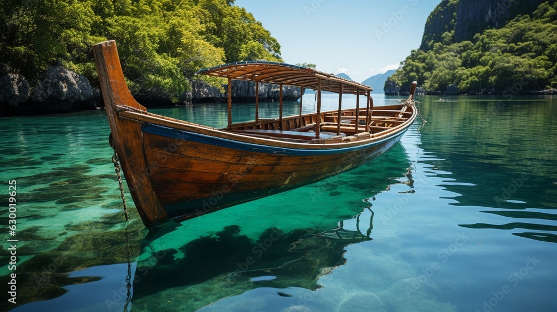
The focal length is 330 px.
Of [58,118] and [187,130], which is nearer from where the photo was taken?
[187,130]

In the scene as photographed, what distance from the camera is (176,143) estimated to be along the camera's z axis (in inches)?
185

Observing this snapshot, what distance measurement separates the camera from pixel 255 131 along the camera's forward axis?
8828mm

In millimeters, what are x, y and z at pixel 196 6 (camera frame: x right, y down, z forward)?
(-13191, -24177, 53344)

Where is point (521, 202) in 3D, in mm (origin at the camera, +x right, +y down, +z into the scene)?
(5183, 994, 7051)

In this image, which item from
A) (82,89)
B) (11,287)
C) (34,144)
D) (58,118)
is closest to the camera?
(11,287)

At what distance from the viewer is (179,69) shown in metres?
35.0

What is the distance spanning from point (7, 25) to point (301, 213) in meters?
28.7

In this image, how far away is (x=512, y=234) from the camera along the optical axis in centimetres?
550

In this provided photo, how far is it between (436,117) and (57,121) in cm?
2814

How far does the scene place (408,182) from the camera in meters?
8.89

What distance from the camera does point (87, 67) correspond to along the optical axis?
30297 millimetres

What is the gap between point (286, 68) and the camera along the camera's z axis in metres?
6.79

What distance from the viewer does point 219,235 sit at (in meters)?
5.53

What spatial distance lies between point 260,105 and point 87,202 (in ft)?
146

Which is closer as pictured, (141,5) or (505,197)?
(505,197)

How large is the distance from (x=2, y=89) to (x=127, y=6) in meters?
14.7

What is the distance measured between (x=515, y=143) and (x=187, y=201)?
14.2 m

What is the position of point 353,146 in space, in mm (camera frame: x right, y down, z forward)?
(1823, -224, 8031)

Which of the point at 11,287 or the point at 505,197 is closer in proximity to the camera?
the point at 11,287

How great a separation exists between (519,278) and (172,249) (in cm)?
479

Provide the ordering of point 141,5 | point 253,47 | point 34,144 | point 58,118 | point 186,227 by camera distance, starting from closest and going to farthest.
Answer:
point 186,227 < point 34,144 < point 58,118 < point 141,5 < point 253,47

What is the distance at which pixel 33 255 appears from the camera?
15.1 ft
